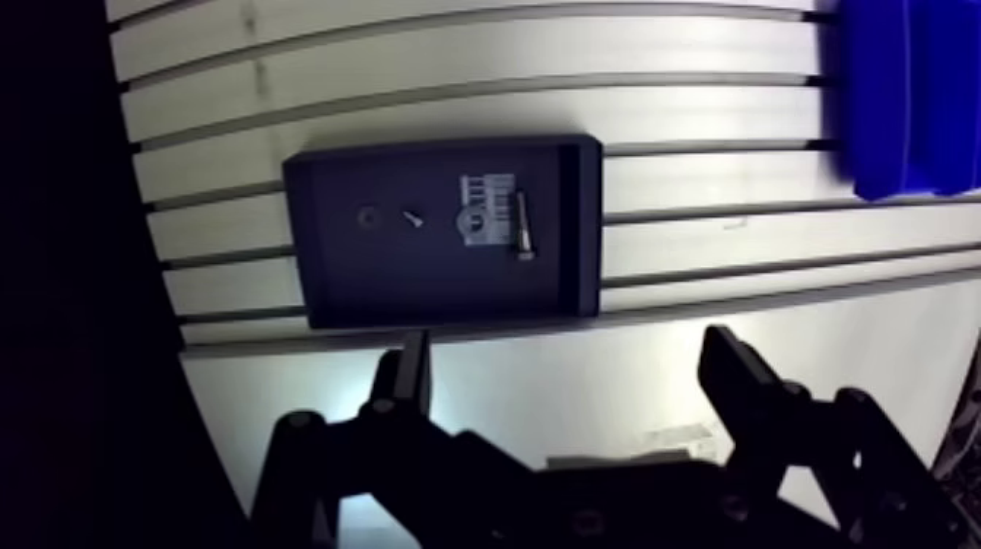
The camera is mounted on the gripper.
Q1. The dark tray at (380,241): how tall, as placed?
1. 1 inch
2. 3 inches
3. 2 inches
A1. 1.

